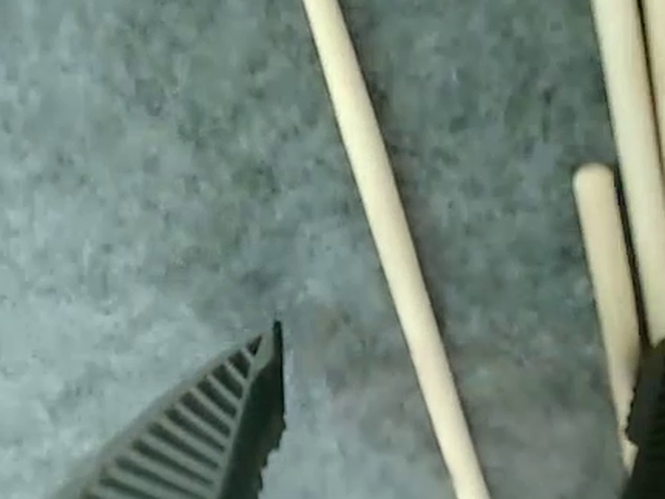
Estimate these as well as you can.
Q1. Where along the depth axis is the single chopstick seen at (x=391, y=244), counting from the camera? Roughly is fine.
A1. Roughly 5 inches.

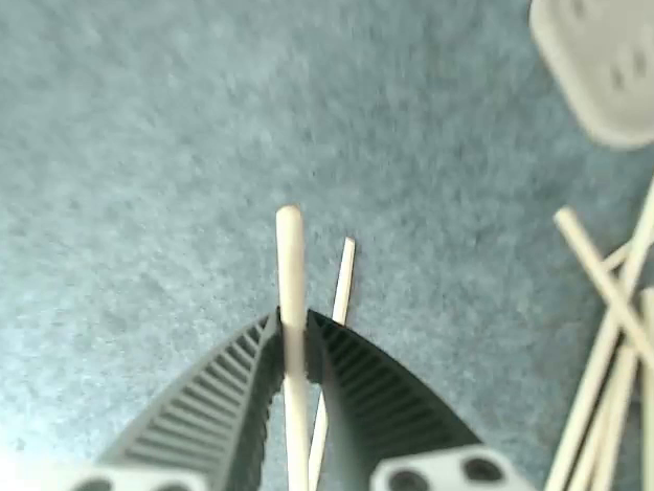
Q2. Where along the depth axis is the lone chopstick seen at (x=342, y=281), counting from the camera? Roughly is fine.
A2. Roughly 8 inches.

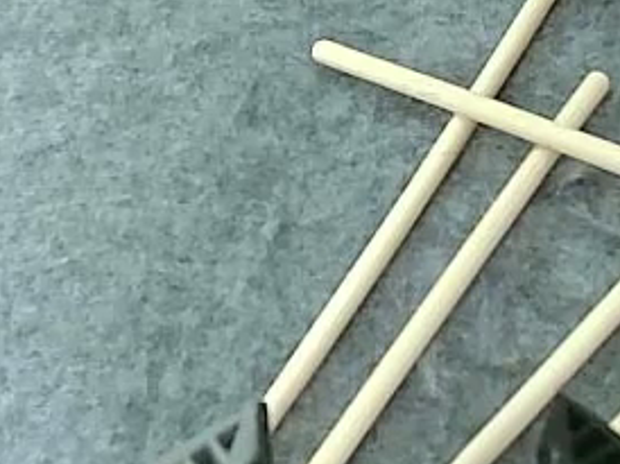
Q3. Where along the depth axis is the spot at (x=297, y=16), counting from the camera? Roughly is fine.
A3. Roughly 10 inches.

